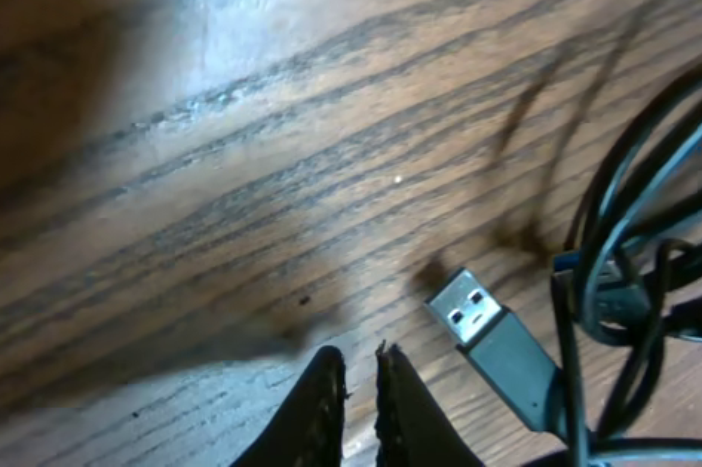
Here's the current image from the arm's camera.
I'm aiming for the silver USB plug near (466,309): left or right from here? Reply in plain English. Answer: Right for the silver USB plug near (466,309).
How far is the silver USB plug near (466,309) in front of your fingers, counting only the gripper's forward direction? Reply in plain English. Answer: Roughly 0.017 meters.
